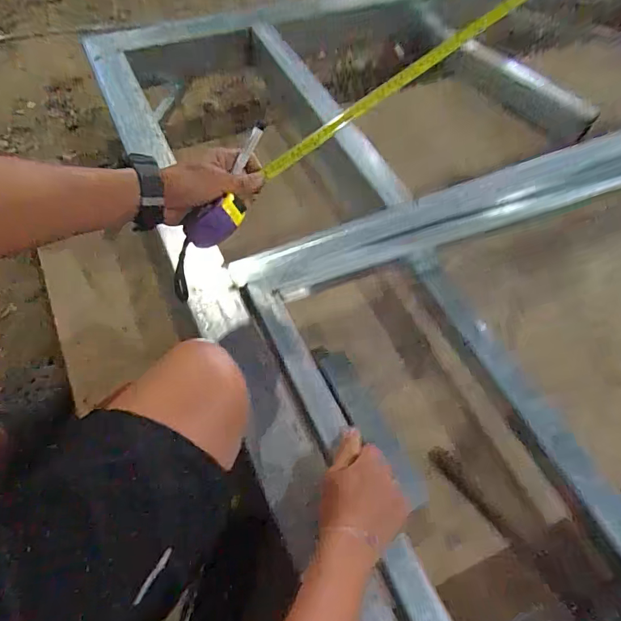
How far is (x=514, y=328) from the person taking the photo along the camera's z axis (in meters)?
0.88

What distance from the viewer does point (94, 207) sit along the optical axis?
16.53 inches

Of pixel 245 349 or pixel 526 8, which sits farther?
pixel 526 8

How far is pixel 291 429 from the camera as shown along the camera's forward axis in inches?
21.40

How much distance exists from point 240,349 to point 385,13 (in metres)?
1.04

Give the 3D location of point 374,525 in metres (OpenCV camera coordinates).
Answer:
(0.065, 0.220, 0.451)

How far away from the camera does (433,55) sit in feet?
1.71

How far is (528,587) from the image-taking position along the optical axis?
0.65m

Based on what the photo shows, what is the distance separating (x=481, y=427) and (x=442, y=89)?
35.10 inches

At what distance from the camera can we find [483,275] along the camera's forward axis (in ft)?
2.85

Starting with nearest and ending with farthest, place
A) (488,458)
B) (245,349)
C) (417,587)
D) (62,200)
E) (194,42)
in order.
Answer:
(62,200), (417,587), (245,349), (488,458), (194,42)

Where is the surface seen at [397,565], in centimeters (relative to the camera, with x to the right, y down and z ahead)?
(9.2, 27.0, 46.8)

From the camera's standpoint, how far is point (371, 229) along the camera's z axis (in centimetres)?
71.1

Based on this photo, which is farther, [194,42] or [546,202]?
[194,42]

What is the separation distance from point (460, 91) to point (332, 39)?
0.38 metres

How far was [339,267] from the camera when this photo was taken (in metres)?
0.66

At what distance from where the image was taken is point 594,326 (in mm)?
874

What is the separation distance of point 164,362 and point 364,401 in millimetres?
354

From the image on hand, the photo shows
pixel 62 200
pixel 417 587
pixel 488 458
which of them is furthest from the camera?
pixel 488 458

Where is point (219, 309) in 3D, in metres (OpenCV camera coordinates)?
(-0.131, -0.001, 0.623)

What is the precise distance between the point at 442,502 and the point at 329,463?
0.28m

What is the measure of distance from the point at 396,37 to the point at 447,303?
85.5cm
